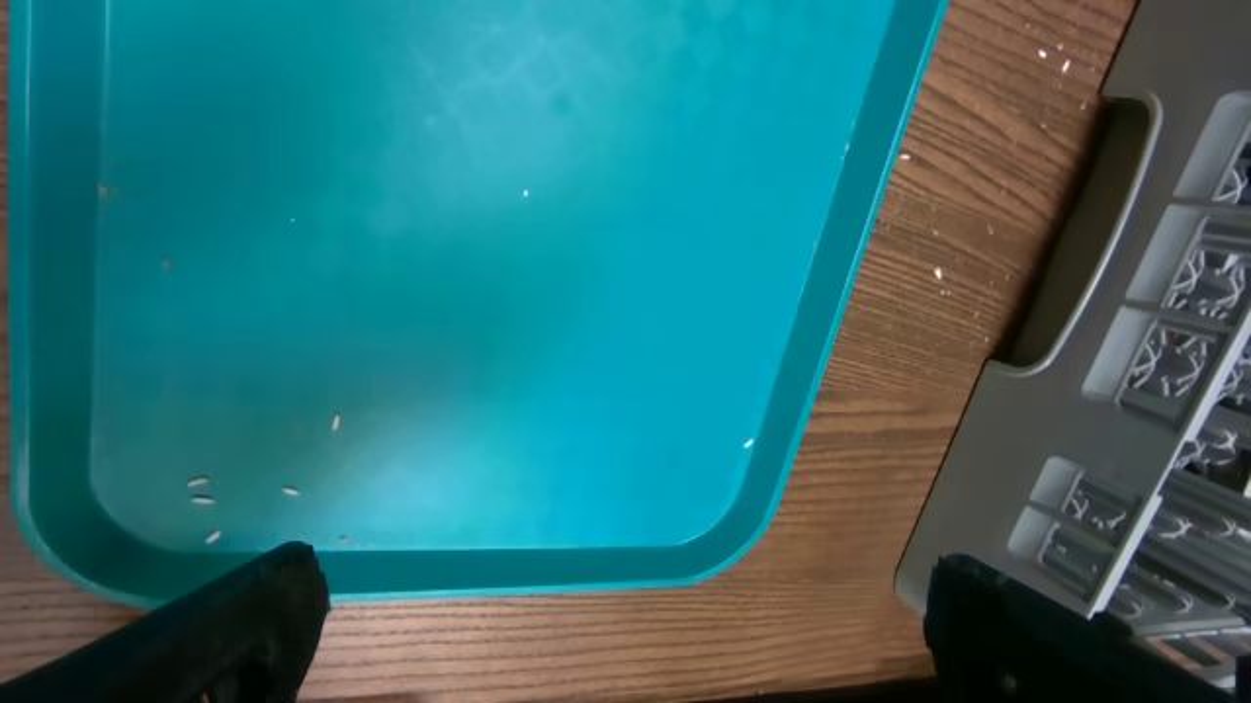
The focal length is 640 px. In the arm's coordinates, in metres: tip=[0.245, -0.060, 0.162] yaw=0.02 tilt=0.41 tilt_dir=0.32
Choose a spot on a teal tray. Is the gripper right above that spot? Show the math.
Teal tray: pixel (436, 241)
Spot straight below the gripper: (455, 302)
Offset right in the picture ≈ -0.005 m
Offset up in the picture ≈ 0.024 m
Picture right, in the arm's axes = (cos(yaw), sin(yaw)) = (cos(0.02), sin(0.02)) = (1.000, 0.020)
Picture up, in the arm's axes = (-sin(yaw), cos(yaw)) = (-0.020, 1.000)
Move = offset right × picture right + offset up × picture up = -0.005 × (1.000, 0.020) + 0.024 × (-0.020, 1.000) = (-0.005, 0.024) m
Goal = tip + move = (0.245, -0.060) + (-0.005, 0.024) = (0.240, -0.036) m
Length of the move = √((-0.005)² + 0.024²) = 0.025 m
Lined up (within 0.02 m)? 0.025 ≥ 0.02, so no
